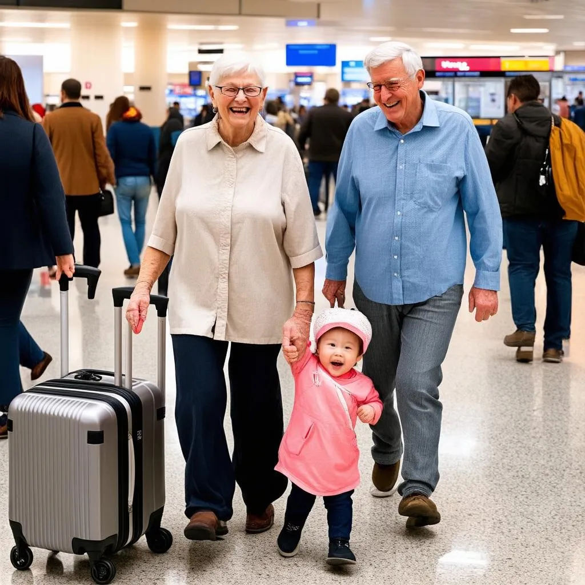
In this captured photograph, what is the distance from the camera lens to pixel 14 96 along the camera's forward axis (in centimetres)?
425

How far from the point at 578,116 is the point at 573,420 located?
15.2m

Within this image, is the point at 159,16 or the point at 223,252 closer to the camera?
the point at 223,252

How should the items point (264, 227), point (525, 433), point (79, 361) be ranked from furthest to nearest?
point (79, 361), point (525, 433), point (264, 227)

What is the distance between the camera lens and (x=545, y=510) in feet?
12.0

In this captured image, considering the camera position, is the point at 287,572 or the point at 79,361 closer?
the point at 287,572

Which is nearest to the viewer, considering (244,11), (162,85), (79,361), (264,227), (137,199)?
(264,227)

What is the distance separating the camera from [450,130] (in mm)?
3285

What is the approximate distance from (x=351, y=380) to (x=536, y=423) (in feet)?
6.71

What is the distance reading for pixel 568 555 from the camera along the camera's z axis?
3.26 metres

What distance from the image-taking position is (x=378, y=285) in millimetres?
3377

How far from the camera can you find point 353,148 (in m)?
3.40

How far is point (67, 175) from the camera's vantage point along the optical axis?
8328 mm

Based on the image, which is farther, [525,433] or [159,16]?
[159,16]

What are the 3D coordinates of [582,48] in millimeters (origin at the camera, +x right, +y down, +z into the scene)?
(11290, -9488, 37156)

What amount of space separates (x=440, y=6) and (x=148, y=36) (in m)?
6.63

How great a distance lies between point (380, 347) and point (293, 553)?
2.61 feet

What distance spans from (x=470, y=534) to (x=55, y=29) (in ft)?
72.4

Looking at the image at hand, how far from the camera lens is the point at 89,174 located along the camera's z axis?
330 inches

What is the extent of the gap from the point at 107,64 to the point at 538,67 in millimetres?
9426

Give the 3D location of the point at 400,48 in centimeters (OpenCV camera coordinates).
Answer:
(36, -81, 318)

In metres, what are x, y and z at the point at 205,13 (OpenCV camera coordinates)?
(-1.70, -5.48, 18.78)

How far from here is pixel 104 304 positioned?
25.8ft
